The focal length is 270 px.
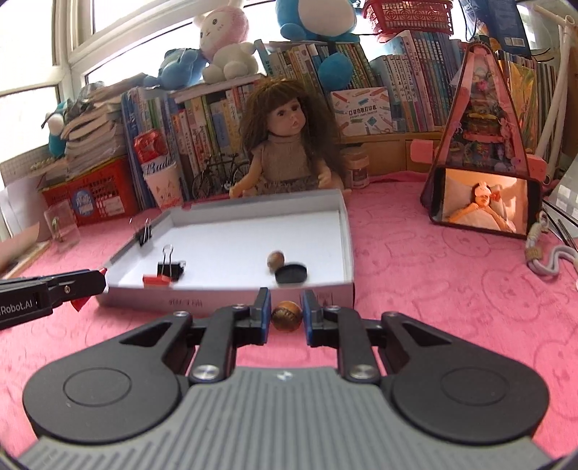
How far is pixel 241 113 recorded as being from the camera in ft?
1.772

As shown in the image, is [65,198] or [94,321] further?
[65,198]

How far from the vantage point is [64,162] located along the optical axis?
50.7 cm

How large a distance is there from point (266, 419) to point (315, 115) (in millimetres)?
468

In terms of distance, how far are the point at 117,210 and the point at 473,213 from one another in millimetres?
742

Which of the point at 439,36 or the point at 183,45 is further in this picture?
the point at 183,45

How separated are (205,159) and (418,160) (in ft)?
1.456

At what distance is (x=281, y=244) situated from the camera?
1.123ft

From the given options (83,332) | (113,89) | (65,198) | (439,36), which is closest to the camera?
(83,332)

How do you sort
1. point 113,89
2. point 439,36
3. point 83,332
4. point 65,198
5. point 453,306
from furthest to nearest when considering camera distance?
point 65,198 > point 113,89 > point 439,36 > point 83,332 > point 453,306

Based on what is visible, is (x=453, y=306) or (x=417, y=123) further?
(x=417, y=123)

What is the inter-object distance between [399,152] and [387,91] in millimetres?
129

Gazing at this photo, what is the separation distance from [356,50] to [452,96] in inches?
9.37

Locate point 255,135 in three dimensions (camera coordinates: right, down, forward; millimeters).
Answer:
(-52, -164, 440)

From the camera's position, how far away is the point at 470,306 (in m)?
0.190

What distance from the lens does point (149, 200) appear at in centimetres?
60.4

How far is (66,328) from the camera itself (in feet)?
0.761

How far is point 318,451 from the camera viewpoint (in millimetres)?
34

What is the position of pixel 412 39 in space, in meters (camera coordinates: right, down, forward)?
(0.269, -0.407, 0.418)

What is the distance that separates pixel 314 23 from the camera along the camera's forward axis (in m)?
0.456

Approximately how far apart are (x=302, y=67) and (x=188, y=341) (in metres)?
0.587

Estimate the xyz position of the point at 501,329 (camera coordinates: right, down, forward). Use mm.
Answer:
(177, 81, 156)

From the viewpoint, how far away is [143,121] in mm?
521
